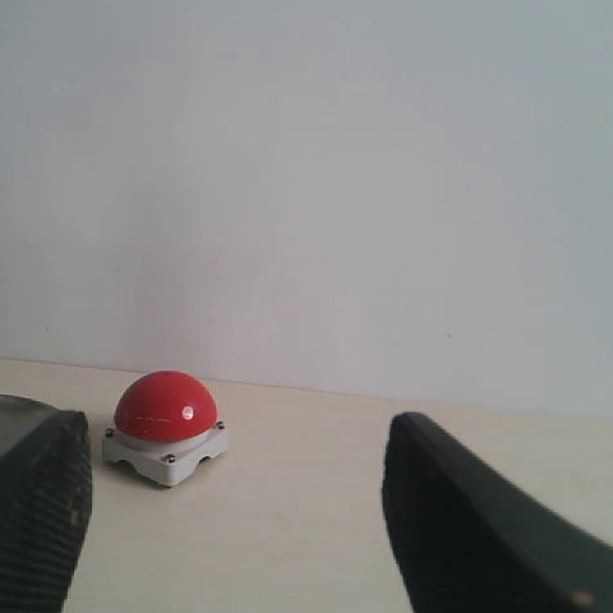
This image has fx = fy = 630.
the red button width (real) (inches): 3.3
depth at the red button (inches): 20.8
